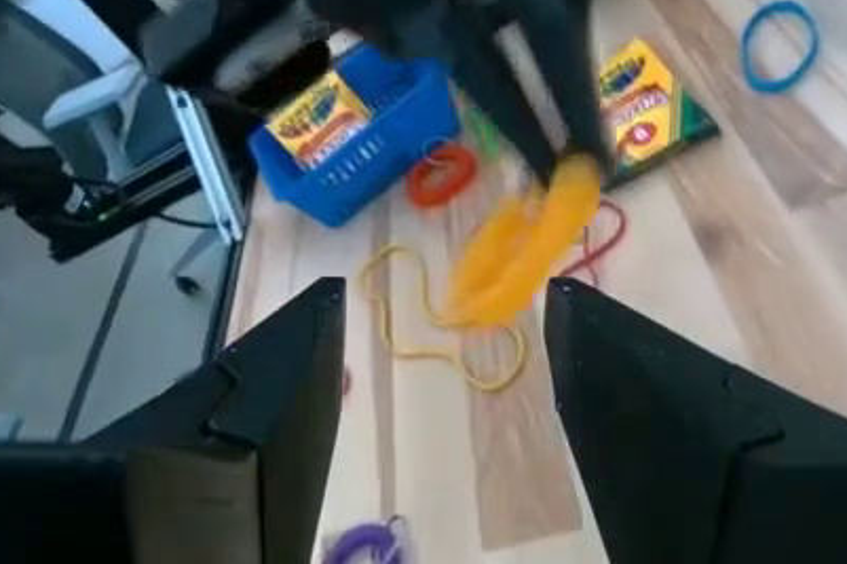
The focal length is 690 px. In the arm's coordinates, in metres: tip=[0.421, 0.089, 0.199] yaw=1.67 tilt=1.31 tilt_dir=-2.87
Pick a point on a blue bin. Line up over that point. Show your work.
Blue bin: pixel (341, 180)
Where the gripper would land: below the picture
Gap right in the picture: about -0.152 m
Gap up in the picture: about 0.312 m
Picture right, in the arm's axes = (cos(yaw), sin(yaw)) = (cos(1.67), sin(1.67)) = (-0.099, 0.995)
Picture up, in the arm's axes = (-sin(yaw), cos(yaw)) = (-0.995, -0.099)
Move = gap right * picture right + gap up * picture up = -0.152 * (-0.099, 0.995) + 0.312 * (-0.995, -0.099) = (-0.295, -0.182) m
New position = tip + move = (0.421, 0.089) + (-0.295, -0.182) = (0.126, -0.093) m
Distance to move = sqrt((-0.295)^2 + (-0.182)^2) = 0.347 m
Lined up to begin with (within 0.02 m)? 0.347 >= 0.02, so no
